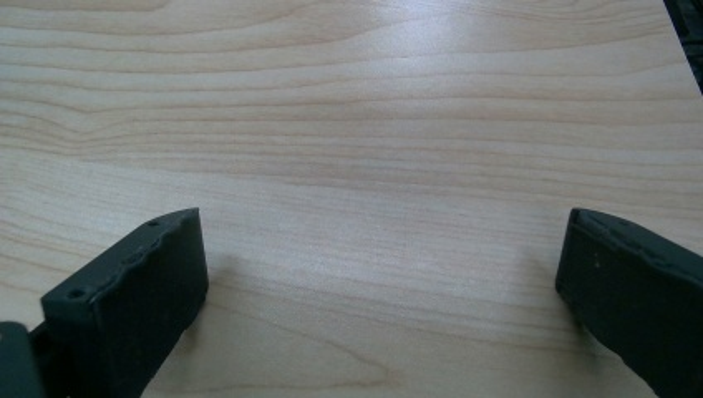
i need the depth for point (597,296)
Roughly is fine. 7 cm
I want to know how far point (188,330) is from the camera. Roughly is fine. 9 cm
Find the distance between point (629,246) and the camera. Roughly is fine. 7 cm
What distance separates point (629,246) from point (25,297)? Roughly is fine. 14 cm
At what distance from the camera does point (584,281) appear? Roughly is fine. 8 cm
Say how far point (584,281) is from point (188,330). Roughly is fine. 9 cm
